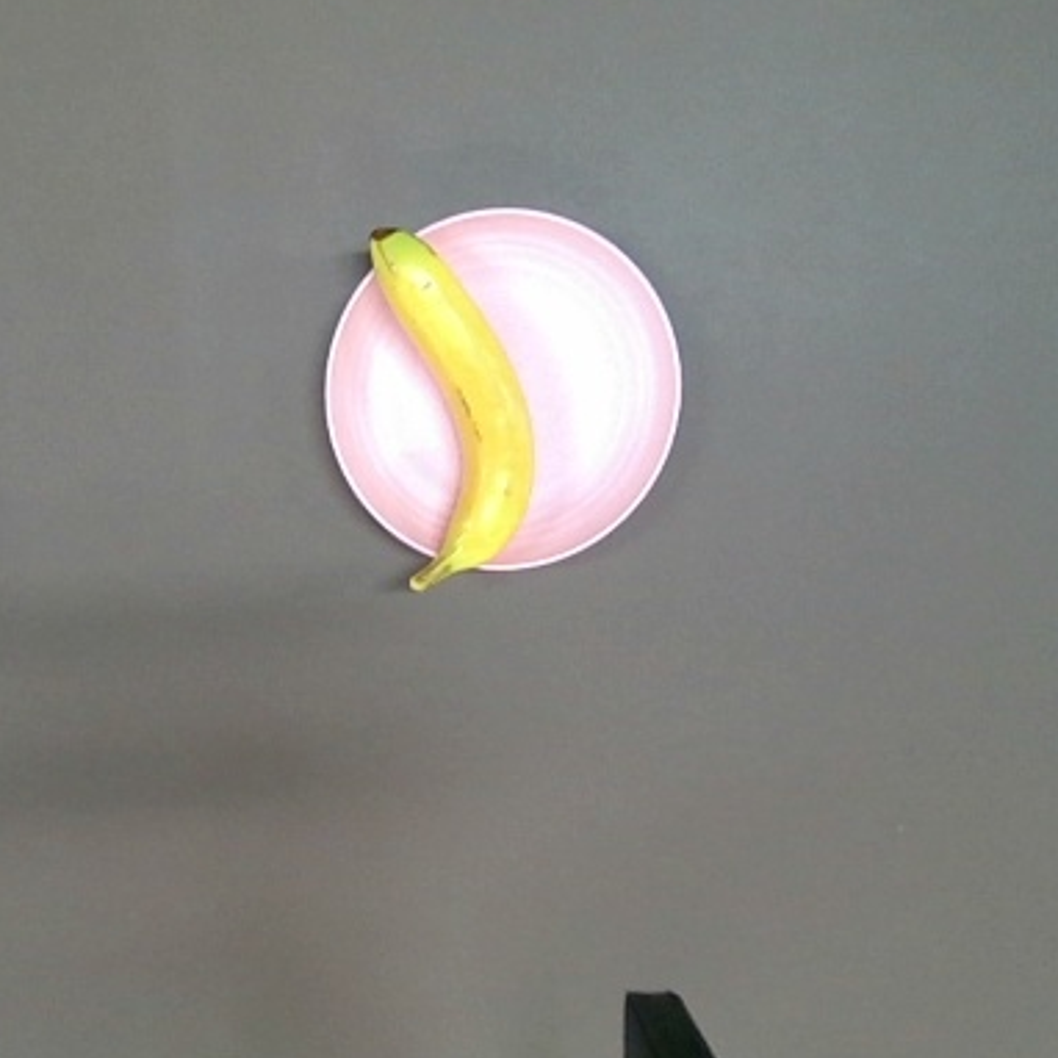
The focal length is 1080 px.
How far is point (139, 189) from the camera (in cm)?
60.1
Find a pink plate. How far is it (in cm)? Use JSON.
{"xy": [580, 322], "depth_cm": 60.1}
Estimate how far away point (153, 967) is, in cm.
70.1
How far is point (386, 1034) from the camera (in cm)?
70.6
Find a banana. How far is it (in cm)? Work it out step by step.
Pixel: (433, 303)
Edge pixels: (440, 254), (478, 565)
Size in the image = √((478 - 440)² + (565 - 254)²) = 313 px
Real size ≈ 16.6 cm
Depth = focal length · real size / size in the image = 1080 · 16.6 / 313 = 57.3 cm
